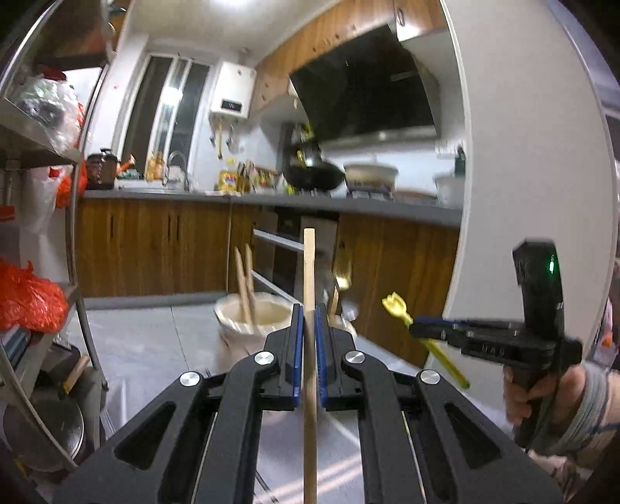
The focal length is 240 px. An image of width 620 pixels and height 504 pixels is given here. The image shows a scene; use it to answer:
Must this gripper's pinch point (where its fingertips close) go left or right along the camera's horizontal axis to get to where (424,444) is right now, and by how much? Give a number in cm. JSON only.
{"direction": "right", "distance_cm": 3.5}

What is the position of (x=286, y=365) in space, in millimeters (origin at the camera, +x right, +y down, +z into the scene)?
(-7, 39, 78)

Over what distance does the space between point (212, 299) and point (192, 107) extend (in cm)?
177.5

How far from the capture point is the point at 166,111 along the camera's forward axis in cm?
162.3

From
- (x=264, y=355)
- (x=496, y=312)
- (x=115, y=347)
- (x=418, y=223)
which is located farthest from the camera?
(x=115, y=347)

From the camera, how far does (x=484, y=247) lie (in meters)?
0.310

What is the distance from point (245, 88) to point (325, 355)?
2.321 m

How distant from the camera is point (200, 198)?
4.658 ft

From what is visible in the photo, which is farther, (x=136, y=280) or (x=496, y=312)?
(x=136, y=280)

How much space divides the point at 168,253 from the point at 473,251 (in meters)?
1.581

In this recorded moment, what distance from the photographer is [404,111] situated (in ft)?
3.114

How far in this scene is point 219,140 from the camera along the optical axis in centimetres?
186.7

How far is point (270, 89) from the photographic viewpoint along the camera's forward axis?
151.1cm

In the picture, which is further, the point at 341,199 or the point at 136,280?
the point at 136,280

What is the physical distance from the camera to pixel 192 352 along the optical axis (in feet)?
3.403

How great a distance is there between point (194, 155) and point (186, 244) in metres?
0.921

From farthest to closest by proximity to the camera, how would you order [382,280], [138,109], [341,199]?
[138,109]
[341,199]
[382,280]

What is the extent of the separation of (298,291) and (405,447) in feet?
2.958

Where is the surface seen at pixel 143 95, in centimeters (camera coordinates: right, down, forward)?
(-149.8, -145.3, 143.1)

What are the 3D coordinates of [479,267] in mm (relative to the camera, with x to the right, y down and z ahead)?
(284, 21, 319)

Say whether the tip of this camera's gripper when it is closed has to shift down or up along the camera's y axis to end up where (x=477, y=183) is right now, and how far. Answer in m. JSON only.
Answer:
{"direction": "up", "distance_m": 0.153}

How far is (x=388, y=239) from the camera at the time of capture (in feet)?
1.960

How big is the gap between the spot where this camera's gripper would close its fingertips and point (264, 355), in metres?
0.053

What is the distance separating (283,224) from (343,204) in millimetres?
390

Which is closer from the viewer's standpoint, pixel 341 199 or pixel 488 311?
pixel 488 311

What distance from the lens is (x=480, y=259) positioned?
0.318m

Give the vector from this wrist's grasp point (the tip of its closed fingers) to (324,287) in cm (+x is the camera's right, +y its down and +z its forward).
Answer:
(2.4, 1.1, 20.5)
